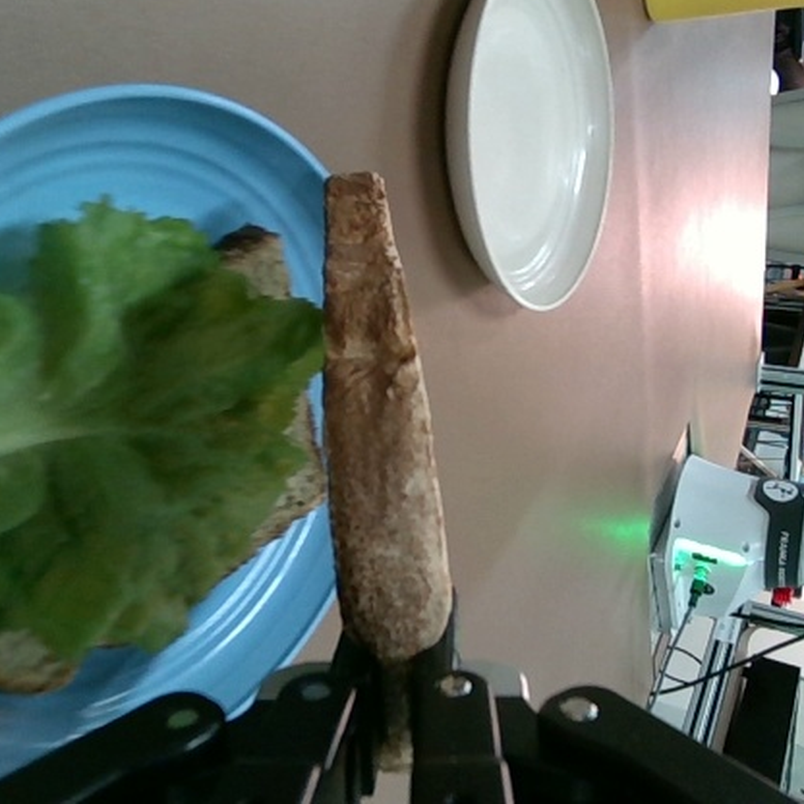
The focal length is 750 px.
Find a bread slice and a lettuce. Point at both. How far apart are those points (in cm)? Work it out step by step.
Bread slice: at (10, 660), depth ≈ 19.1 cm
Lettuce: at (80, 437), depth ≈ 18.5 cm
Gap across the image ≈ 6.2 cm
Depth gap = 19.1 − 18.5 = 0.6 cm
Distance = √(gap across the image² + depth gap²) = √(6.2² + 0.6²) = 6.2 cm
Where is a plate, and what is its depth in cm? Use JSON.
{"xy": [530, 93], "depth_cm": 44.8}
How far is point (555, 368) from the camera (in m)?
0.542
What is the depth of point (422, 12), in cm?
34.7
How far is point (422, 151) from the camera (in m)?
0.360
